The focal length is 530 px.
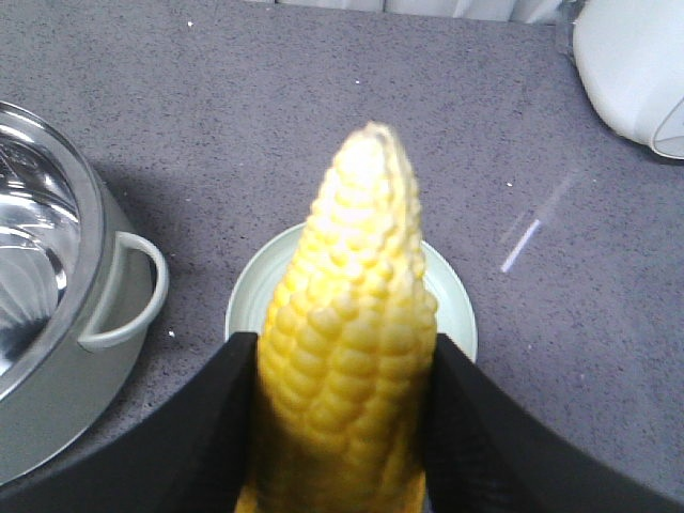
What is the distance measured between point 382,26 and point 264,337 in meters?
0.549

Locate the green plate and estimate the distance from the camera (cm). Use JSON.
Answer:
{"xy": [445, 277], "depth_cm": 42.4}

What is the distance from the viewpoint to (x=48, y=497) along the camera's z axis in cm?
5.8

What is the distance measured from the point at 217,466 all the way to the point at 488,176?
455 millimetres

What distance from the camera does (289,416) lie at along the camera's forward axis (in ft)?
0.322

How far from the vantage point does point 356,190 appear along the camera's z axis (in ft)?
0.333

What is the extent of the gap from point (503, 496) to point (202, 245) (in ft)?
1.328

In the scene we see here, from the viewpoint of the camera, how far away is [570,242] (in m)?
0.467

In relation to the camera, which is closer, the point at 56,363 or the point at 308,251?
the point at 308,251

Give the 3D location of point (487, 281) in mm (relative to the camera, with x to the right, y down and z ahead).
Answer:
(123, 34, 444)

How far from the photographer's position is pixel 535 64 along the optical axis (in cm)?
56.8

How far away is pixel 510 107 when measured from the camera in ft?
1.763

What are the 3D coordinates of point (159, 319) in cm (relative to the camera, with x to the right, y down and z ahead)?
(-14.2, 6.1, 41.3)

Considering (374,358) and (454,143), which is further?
(454,143)

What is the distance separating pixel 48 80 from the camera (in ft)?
1.746

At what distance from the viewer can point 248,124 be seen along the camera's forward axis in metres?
0.510

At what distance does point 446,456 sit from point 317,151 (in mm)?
425

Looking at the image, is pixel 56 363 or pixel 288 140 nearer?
pixel 56 363
